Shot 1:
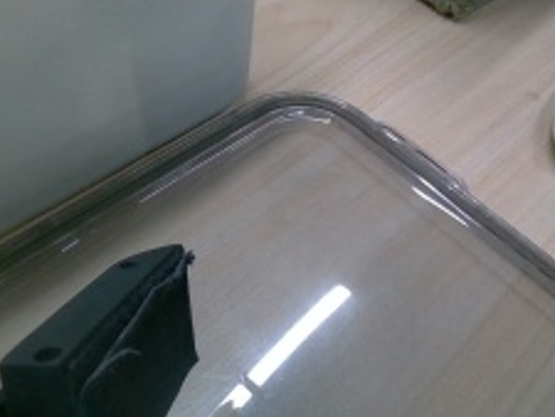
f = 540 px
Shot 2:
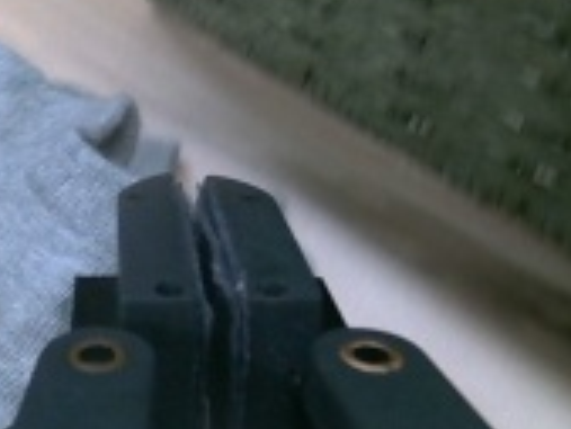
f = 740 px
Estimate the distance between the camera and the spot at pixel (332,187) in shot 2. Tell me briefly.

Approximately 17.7cm.

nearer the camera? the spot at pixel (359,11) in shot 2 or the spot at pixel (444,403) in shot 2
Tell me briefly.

The spot at pixel (444,403) in shot 2, it seems.

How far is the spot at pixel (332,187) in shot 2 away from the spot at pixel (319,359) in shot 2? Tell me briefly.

Approximately 10.7cm.

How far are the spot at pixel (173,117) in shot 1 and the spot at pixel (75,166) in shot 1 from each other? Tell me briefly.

It comes to 3.4cm.

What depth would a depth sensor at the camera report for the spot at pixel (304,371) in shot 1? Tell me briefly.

It's roughly 14.4cm from the lens.

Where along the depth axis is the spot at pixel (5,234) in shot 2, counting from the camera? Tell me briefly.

That's 12.5cm.

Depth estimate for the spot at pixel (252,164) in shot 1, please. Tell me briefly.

The spot at pixel (252,164) in shot 1 sits about 18.5cm away.

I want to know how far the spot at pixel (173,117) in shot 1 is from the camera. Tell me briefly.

17.7cm.

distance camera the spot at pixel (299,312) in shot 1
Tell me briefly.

That's 15.4cm.

